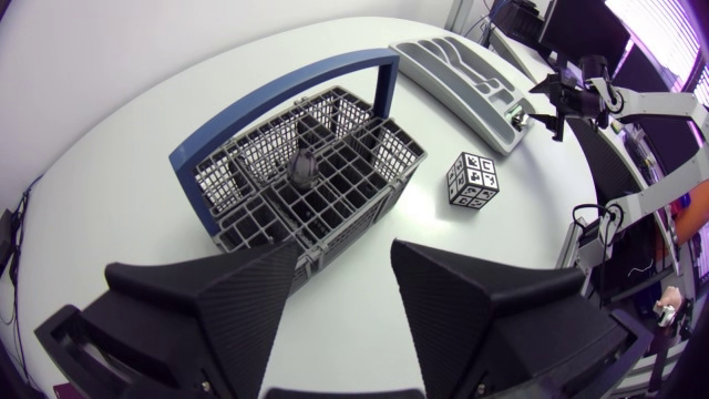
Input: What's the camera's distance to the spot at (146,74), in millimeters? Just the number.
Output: 442
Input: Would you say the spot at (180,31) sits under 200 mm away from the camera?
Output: no
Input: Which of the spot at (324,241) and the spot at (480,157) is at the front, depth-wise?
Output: spot at (324,241)
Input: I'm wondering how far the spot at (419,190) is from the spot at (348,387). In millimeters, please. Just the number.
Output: 298
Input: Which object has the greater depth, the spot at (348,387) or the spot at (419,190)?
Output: spot at (419,190)
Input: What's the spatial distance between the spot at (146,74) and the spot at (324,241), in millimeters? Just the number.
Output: 621
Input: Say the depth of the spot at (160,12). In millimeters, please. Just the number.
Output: 354
